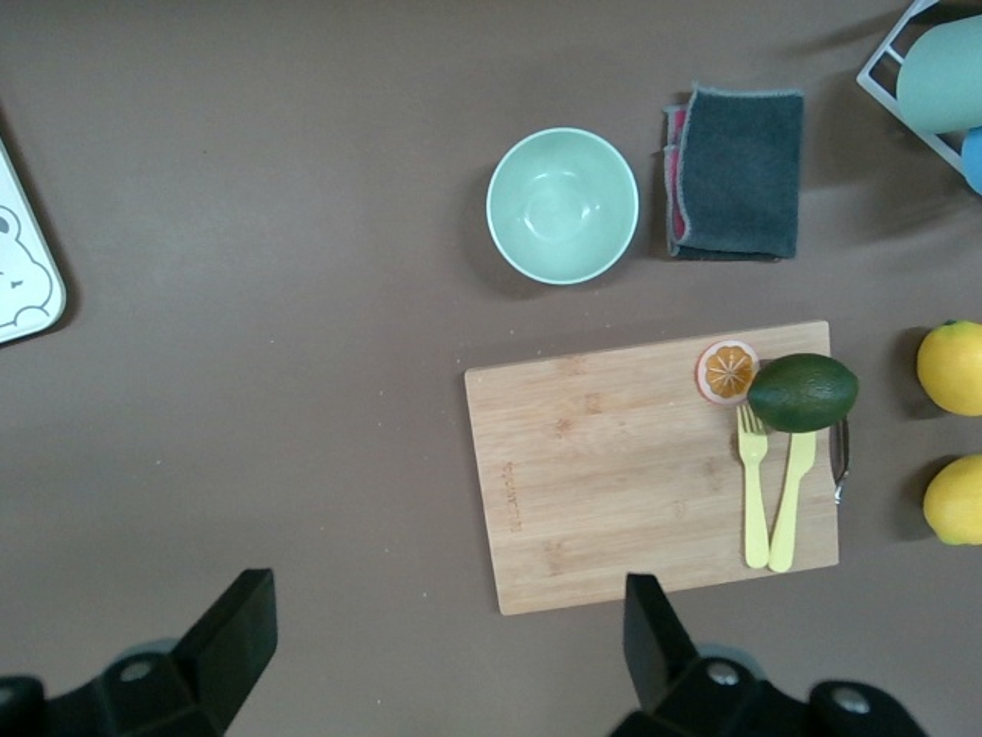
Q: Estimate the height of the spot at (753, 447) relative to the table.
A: 2.2 cm
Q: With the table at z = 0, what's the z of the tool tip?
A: 38.1 cm
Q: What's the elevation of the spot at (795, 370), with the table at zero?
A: 6.3 cm
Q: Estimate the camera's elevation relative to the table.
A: 53.3 cm
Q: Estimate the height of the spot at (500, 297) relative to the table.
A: 0.0 cm
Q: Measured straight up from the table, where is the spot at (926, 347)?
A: 2.2 cm
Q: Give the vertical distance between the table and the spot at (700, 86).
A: 1.6 cm
